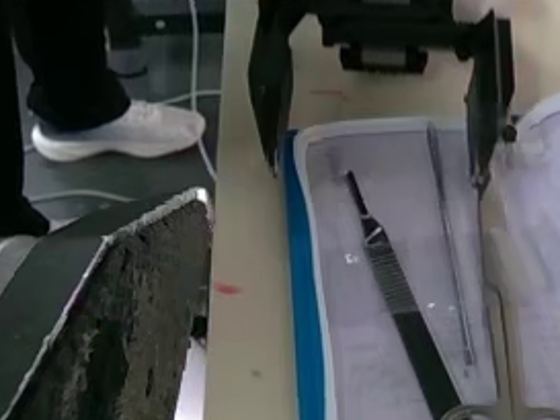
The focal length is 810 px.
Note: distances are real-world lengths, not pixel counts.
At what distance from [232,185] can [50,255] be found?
235 millimetres

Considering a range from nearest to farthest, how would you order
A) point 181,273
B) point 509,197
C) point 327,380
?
point 181,273 → point 327,380 → point 509,197

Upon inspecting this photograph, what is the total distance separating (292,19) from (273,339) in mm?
123

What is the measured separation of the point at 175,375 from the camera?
3.52 inches

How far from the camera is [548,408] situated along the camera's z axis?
9.02 inches

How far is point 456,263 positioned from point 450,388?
5.0 cm

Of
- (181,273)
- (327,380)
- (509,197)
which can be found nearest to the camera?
(181,273)

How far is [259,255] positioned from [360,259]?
3.5 cm

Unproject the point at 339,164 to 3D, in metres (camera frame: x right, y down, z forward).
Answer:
(0.023, -0.018, 0.308)

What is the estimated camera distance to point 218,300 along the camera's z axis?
27.3cm

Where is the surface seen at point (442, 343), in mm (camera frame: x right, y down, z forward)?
(50, 41, 249)

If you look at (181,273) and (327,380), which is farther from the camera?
(327,380)

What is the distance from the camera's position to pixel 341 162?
0.309m

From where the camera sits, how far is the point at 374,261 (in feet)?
0.901

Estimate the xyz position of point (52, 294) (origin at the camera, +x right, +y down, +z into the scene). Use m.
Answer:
(-0.019, 0.007, 0.071)

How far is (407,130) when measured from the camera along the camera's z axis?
0.317 m

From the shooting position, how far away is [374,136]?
12.46 inches

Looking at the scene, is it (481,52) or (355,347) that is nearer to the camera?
(355,347)

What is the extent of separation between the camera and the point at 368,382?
24.3 cm

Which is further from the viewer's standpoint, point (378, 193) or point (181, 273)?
point (378, 193)

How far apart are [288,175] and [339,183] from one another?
1.9 centimetres

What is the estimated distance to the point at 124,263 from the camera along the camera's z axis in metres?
0.080

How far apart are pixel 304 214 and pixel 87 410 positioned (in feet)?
0.728
